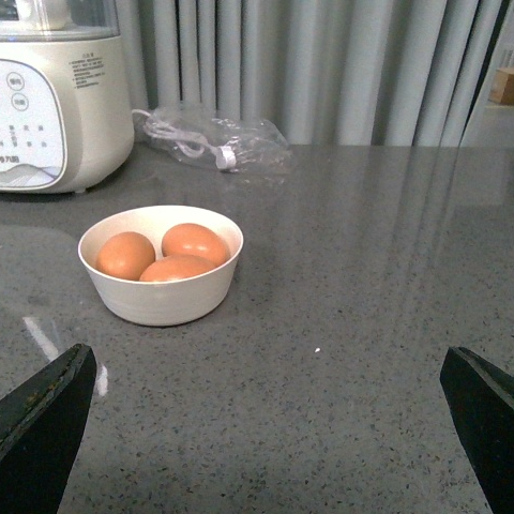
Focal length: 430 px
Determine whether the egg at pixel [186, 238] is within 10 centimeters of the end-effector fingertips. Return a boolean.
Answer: False
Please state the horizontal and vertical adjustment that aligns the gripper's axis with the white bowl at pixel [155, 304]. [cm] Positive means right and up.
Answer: (-5.4, -9.3)
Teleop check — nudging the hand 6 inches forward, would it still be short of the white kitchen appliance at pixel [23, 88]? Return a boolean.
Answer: True
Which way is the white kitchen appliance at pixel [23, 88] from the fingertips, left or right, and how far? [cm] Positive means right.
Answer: -20.6
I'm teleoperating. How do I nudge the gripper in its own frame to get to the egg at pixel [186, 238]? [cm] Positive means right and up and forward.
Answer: (-3.9, -7.8, 21.7)
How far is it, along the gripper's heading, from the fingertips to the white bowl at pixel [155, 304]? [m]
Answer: 0.150
